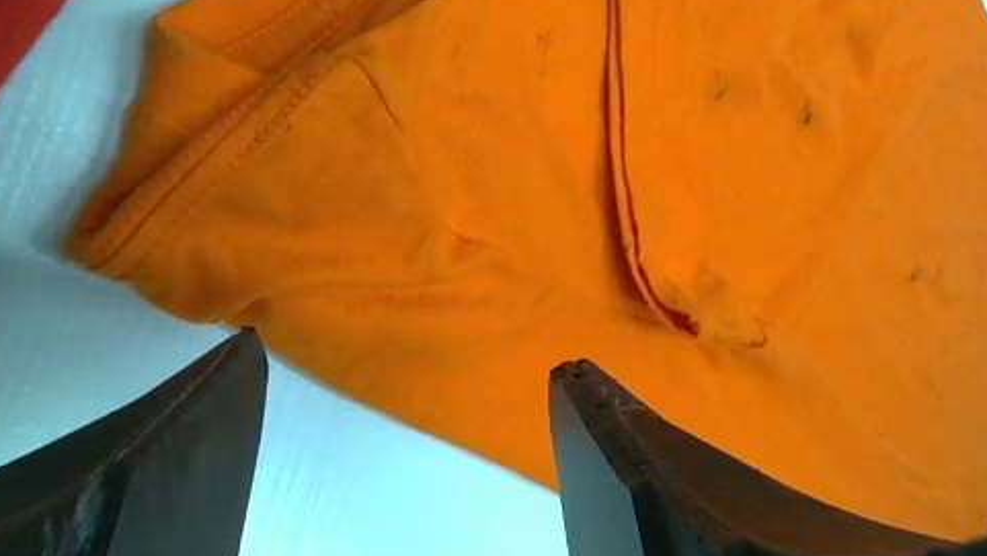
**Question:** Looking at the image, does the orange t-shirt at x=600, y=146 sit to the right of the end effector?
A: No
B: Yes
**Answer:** B

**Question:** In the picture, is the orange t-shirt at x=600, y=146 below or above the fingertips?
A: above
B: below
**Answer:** A

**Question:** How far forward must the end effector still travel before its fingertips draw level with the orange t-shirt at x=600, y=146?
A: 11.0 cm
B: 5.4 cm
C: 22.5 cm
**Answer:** A

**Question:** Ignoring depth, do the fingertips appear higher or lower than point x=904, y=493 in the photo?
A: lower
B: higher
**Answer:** B

